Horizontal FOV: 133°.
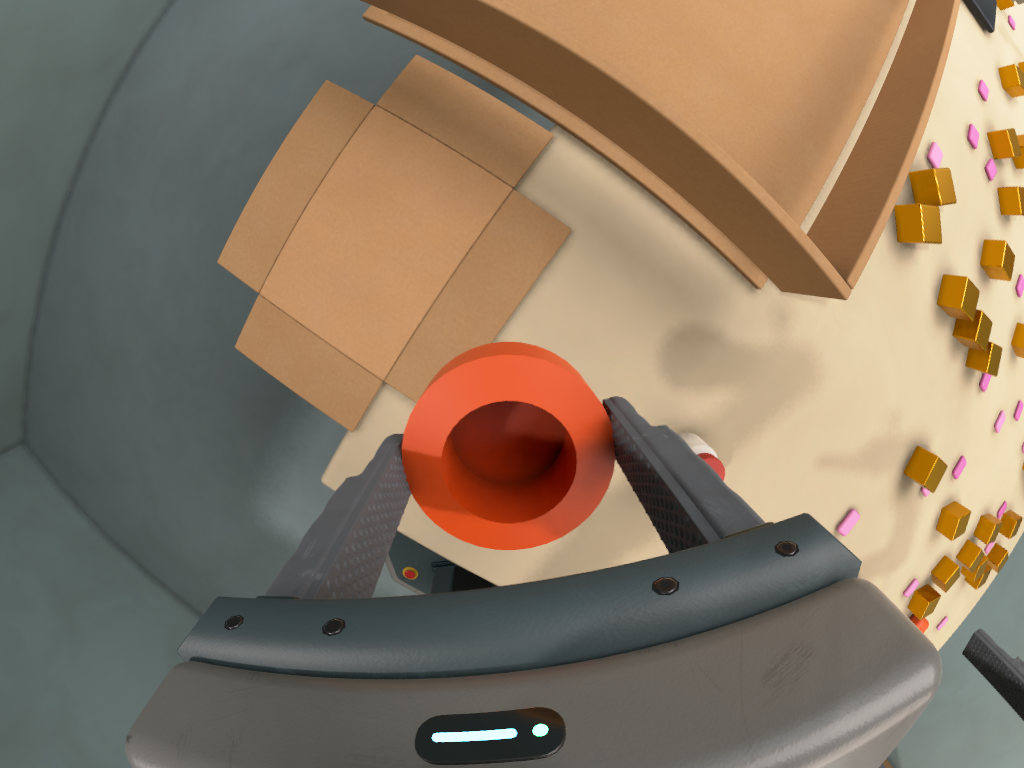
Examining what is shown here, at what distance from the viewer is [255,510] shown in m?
1.443

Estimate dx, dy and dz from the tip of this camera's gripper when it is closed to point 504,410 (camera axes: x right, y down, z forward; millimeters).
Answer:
(-2, -13, 11)

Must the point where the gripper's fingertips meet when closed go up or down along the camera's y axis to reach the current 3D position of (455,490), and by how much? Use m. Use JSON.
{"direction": "down", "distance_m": 0.022}

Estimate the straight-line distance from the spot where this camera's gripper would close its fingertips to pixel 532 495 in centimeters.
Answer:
3.2

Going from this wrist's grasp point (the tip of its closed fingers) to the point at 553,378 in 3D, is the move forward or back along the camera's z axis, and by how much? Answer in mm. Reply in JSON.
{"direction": "back", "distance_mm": 29}

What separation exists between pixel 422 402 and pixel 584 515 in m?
0.089

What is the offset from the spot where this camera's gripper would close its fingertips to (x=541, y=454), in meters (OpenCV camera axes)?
(0.017, 0.010, 0.018)

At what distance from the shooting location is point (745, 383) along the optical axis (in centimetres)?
58.7

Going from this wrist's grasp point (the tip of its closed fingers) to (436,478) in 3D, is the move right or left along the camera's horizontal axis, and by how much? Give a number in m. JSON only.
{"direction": "left", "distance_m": 0.031}

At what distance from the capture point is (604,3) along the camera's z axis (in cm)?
43.4

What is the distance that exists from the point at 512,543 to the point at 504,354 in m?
0.089

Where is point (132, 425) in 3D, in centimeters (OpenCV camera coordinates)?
(-158.0, 17.3, 134.9)

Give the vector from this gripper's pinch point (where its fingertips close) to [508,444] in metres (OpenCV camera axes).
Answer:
(0.000, 0.004, 0.016)

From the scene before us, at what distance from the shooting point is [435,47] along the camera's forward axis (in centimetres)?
45.0

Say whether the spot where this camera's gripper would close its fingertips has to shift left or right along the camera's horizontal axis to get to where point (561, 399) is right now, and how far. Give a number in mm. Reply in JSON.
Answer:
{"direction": "right", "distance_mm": 22}

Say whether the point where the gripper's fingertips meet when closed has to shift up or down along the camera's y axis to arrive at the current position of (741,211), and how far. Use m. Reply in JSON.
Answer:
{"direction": "up", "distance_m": 0.203}

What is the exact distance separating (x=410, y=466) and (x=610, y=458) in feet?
0.288

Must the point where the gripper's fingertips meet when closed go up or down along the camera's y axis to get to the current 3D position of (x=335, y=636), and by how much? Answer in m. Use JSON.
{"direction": "down", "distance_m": 0.018}

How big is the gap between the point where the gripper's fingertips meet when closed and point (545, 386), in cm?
4.2

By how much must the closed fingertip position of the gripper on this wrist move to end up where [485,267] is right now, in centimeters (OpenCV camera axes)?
(-3.1, -17.1, 32.6)
